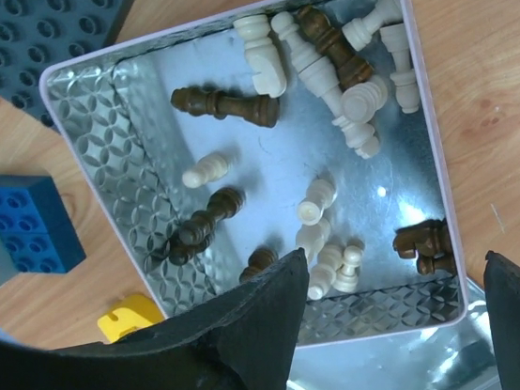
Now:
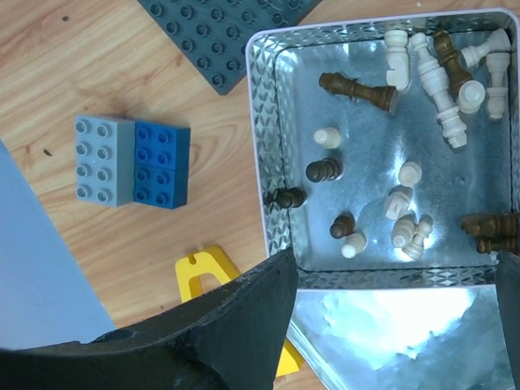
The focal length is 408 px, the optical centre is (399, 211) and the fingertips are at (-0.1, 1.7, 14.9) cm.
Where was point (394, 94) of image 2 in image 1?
[271, 102]
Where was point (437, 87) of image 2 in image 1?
[324, 87]
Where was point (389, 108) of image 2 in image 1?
[268, 123]
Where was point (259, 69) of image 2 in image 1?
[83, 106]
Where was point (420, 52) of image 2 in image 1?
[288, 40]
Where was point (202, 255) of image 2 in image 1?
[121, 310]
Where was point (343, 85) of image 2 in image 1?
[202, 105]
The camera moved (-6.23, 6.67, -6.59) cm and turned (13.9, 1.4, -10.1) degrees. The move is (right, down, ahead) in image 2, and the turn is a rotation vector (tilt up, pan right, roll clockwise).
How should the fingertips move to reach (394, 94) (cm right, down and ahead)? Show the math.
In image 1: (271, 102)
Lens distortion: small
Without the rotation = (271, 102) rotated by (-13.9, -1.4, 10.1) degrees = (277, 182)
Shift in x = 277 - 394 = -117 px
Pixels from centre = 277 - 399 = -122 px
Depth = (focal length × move right - pixels from centre × move ahead) / shift = (408 × (-6.23) - (-122) × (-6.59)) / (-117) = (-2541.84 - 803.98) / (-117) = -3345.82 / (-117) = 28.6 cm
Right of the camera = (x - centre x) × depth / focal length = (394 - 399) × 28.6 / 408 = -0.4 cm
Down from the camera = (y - centre y) × depth / focal length = (94 - 211) × 28.6 / 408 = -8.2 cm
From the fingertips = (right, down, depth) - fingertips = (-0.4, -8.2, 28.6) - (-0.1, 1.7, 14.9) = (-0.3, -9.9, 13.7) cm
Is that point where the fingertips would close? no
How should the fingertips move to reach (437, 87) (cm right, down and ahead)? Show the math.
In image 1: (324, 87)
Lens distortion: small
Without the rotation = (324, 87) rotated by (-13.9, -1.4, 10.1) degrees = (331, 177)
Shift in x = 331 - 437 = -106 px
Pixels from centre = 331 - 399 = -68 px
Depth = (focal length × move right - pixels from centre × move ahead) / shift = (408 × (-6.23) - (-68) × (-6.59)) / (-106) = (-2541.84 - 448.12) / (-106) = -2989.96 / (-106) = 28.2 cm
Right of the camera = (x - centre x) × depth / focal length = (437 - 399) × 28.2 / 408 = 2.6 cm
Down from the camera = (y - centre y) × depth / focal length = (87 - 211) × 28.2 / 408 = -8.6 cm
From the fingertips = (right, down, depth) - fingertips = (2.6, -8.6, 28.2) - (-0.1, 1.7, 14.9) = (2.7, -10.3, 13.3) cm
Is that point where the fingertips would close? no
